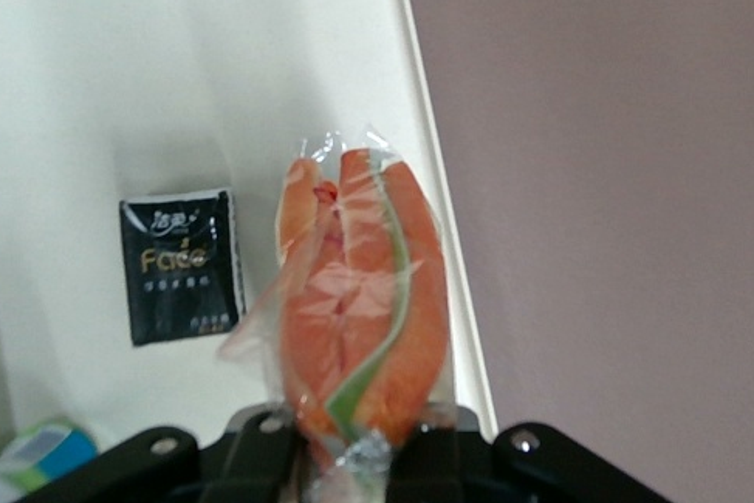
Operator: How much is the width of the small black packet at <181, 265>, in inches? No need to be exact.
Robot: Somewhere near 2 inches.
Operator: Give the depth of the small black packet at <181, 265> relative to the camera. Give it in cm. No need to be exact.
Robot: Its depth is about 29 centimetres.
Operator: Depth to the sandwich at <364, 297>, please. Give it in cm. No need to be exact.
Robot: Its depth is about 13 centimetres.
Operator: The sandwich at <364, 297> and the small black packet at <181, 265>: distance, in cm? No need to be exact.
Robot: Around 20 centimetres, point to point.
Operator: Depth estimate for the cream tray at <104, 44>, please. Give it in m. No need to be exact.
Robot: The cream tray at <104, 44> sits about 0.33 metres away.
